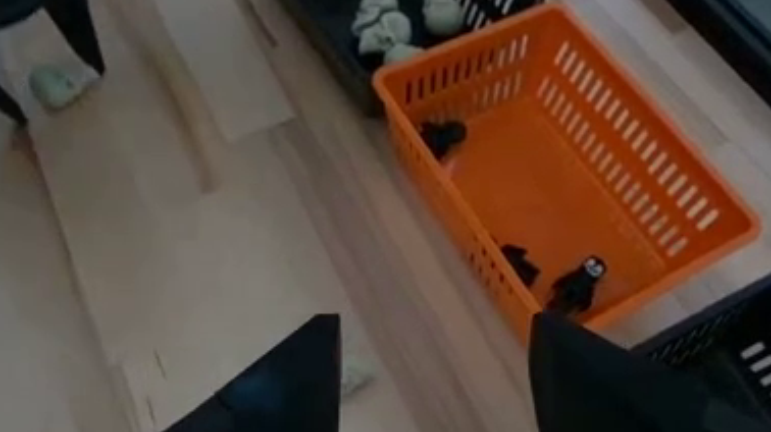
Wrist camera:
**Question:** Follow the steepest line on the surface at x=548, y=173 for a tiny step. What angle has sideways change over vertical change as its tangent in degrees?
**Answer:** 89°

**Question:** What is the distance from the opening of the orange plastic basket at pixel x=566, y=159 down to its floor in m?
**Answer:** 0.056 metres

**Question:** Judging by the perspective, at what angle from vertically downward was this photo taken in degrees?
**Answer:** 30°

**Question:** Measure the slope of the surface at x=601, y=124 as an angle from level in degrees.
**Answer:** 79°

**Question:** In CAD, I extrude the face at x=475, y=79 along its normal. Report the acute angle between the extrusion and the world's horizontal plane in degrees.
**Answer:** 10°

